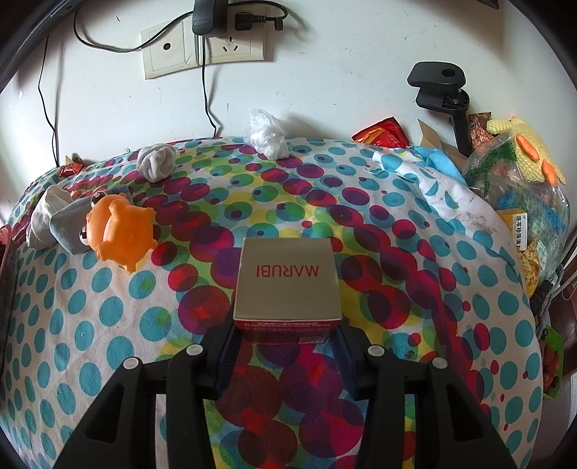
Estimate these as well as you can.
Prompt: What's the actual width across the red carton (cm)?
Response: approximately 4.4 cm

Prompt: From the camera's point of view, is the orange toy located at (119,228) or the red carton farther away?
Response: the orange toy

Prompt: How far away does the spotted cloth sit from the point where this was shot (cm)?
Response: approximately 14.7 cm

